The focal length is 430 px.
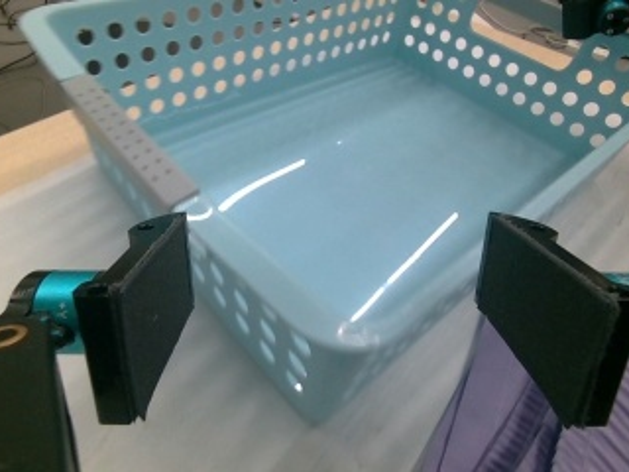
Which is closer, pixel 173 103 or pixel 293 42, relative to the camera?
pixel 173 103

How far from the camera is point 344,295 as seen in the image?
0.207 meters

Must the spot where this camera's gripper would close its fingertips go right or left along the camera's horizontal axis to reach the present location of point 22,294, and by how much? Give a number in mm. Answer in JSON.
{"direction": "left", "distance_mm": 58}

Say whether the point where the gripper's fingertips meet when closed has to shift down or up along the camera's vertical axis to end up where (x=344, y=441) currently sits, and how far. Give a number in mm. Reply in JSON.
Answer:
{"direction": "down", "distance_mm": 70}

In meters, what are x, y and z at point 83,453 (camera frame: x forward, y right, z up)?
(0.145, -0.081, -0.076)

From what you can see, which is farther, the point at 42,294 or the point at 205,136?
the point at 205,136

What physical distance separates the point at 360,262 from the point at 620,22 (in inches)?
8.51

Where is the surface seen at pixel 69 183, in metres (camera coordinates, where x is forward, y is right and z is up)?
(0.231, -0.136, 0.029)

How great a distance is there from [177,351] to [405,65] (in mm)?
307

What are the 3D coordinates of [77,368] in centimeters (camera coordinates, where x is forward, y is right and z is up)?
(16.4, -9.4, -5.3)

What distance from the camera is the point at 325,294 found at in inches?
8.09

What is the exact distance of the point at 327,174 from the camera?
263 millimetres

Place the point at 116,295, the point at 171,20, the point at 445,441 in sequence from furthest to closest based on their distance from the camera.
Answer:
the point at 171,20, the point at 445,441, the point at 116,295

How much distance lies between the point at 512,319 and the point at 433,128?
24.1 centimetres

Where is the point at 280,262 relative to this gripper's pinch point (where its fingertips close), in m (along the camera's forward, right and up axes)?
(0.101, -0.022, -0.006)

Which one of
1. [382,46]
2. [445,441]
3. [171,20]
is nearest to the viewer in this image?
[445,441]

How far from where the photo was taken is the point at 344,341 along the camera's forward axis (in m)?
0.098

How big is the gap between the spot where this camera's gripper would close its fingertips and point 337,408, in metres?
0.076

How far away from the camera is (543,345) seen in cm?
8.5

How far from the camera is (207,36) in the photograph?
25.8 cm

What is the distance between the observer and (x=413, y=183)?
0.268 m

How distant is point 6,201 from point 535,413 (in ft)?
0.886

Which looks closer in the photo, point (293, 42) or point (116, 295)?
point (116, 295)

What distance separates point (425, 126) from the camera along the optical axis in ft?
1.025

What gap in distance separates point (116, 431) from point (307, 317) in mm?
101

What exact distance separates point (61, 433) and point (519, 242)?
8.8cm

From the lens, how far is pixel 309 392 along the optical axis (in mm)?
149
